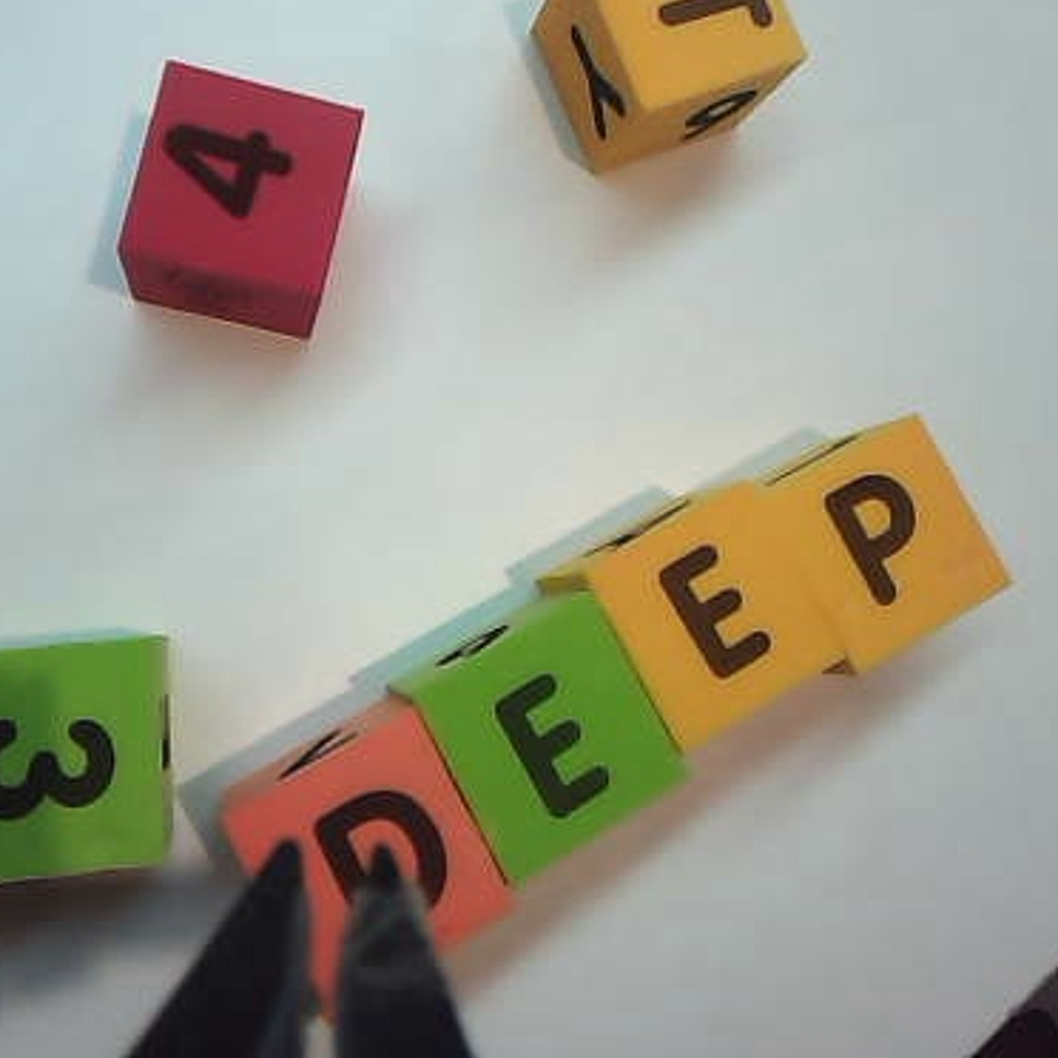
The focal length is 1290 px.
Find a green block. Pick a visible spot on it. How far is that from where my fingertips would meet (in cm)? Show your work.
Where the fingertips would meet: at (333, 896), depth ≈ 9.5 cm
Green block: at (553, 738), depth ≈ 30.6 cm
Ahead = object depth − fingertip depth = 30.6 − 9.5 = 21.1 cm
Right of the fingertips ≈ 3.1 cm
Down from the fingertips ≈ 4.7 cm
Total distance = √(ahead² + right² + down²) = √(21.1² + 3.1² + 4.7²) = 21.8 cm
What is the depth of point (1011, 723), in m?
0.38
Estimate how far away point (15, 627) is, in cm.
33.6
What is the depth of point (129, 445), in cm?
35.0
